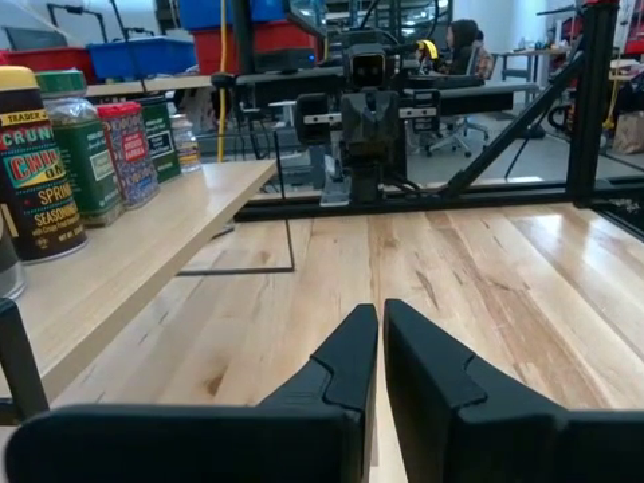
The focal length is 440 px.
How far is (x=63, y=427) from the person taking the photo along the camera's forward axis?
3.5cm

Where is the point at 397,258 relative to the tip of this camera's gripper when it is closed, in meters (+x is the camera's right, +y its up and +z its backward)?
(0.084, -0.002, -0.459)

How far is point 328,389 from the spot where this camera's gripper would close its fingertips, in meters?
0.049

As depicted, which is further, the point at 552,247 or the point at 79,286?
the point at 552,247

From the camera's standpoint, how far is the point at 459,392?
0.061m

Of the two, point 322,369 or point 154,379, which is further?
point 154,379

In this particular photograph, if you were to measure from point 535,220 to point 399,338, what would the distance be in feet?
2.110

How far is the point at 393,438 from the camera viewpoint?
0.298m

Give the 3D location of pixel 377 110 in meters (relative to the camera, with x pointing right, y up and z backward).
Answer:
(0.071, 0.165, -0.547)

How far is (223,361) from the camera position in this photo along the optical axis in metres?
0.397

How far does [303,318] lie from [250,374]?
0.304ft

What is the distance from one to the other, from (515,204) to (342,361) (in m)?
0.747

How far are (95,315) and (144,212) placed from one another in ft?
0.570

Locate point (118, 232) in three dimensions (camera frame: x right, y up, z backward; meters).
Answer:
(-0.144, 0.006, -0.316)

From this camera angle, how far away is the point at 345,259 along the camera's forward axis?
57.8cm

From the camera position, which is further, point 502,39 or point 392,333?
point 502,39

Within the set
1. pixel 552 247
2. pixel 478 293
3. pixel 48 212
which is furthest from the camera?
pixel 552 247

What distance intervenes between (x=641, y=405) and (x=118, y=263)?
36.7 centimetres

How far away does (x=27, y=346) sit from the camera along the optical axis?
0.506ft

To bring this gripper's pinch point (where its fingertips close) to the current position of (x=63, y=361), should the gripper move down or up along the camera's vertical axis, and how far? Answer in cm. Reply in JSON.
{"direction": "down", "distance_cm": 2.7}

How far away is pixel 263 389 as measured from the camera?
357 millimetres

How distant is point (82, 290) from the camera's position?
0.227 meters

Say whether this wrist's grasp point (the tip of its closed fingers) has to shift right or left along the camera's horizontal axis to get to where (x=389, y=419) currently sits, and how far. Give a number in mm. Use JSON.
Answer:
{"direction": "right", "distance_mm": 34}

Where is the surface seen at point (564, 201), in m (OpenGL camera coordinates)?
(0.421, 0.069, -0.731)

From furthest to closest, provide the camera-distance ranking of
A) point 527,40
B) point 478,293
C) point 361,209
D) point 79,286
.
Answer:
point 527,40, point 361,209, point 478,293, point 79,286

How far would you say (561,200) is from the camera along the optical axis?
73.4cm

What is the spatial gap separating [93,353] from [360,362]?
16.1 centimetres
